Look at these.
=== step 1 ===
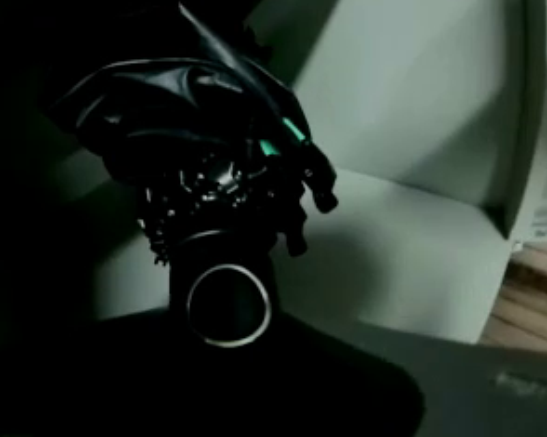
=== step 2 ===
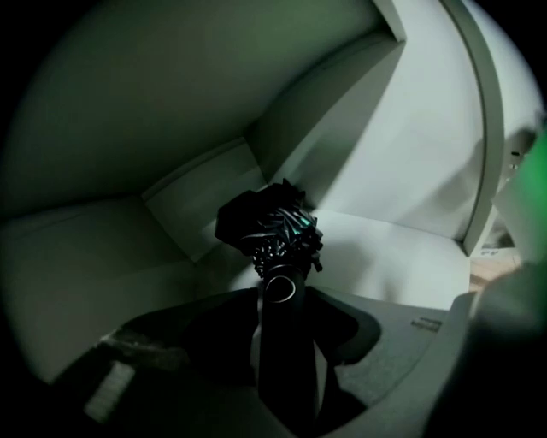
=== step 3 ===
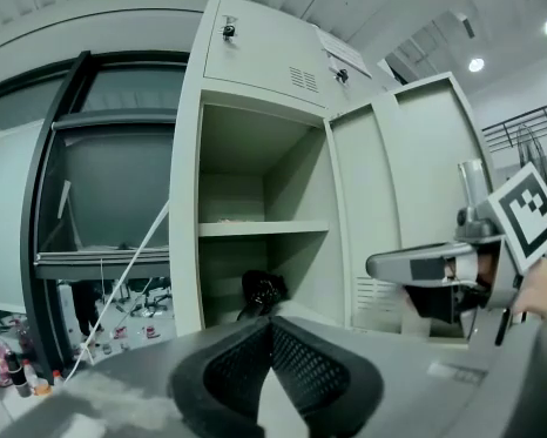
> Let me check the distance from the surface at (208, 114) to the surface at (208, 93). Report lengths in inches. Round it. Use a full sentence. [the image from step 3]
Going straight from the surface at (208, 114) to the surface at (208, 93) covers 2 inches.
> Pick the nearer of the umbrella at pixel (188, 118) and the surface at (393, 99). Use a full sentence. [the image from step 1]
Weighing the umbrella at pixel (188, 118) against the surface at (393, 99) for camera distance, the nearer is the umbrella at pixel (188, 118).
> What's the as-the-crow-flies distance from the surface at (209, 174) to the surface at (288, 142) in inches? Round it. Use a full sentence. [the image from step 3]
The distance separating the surface at (209, 174) and the surface at (288, 142) is roughly 13 inches.
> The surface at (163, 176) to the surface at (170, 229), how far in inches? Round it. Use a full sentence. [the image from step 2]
The straight-line distance between the surface at (163, 176) and the surface at (170, 229) is 5 inches.
